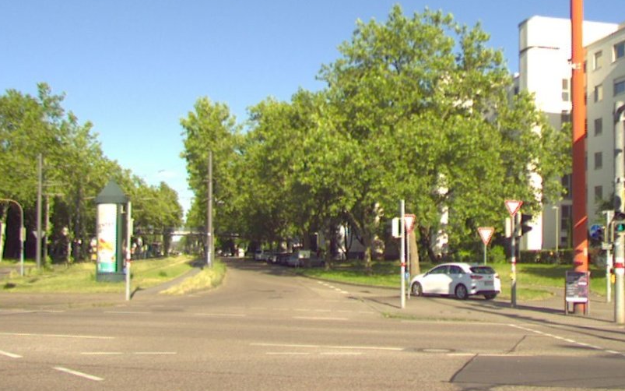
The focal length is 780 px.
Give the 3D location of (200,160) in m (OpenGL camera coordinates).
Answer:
(-8.25, 2.51, -57.95)

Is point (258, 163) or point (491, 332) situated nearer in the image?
point (491, 332)

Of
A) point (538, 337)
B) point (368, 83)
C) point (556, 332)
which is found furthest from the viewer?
point (368, 83)

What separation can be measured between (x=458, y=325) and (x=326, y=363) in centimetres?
1000

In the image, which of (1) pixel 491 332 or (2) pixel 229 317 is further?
(2) pixel 229 317

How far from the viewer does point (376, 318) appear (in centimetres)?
2472

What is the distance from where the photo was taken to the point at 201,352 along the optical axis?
14.2 m

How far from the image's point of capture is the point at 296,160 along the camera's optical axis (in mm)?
49009

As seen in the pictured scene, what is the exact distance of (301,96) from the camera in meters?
51.3

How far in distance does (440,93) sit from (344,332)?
29498 millimetres

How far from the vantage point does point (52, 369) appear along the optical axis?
11548 mm

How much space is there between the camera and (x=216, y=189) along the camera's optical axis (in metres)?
67.3

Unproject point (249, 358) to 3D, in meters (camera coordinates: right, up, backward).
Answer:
(-1.06, -2.68, -13.08)

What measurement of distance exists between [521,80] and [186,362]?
61233 mm

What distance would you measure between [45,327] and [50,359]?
877 centimetres

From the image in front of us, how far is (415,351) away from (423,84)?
31.2 metres

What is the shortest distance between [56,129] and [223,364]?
5121cm

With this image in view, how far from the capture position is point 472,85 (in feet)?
147

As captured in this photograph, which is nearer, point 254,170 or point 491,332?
point 491,332

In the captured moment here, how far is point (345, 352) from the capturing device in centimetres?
1421

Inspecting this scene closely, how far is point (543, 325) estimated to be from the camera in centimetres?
2137

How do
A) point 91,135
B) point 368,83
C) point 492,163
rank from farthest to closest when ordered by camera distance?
point 91,135
point 368,83
point 492,163

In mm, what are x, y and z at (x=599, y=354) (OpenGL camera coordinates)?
(5017, -2694, -13279)
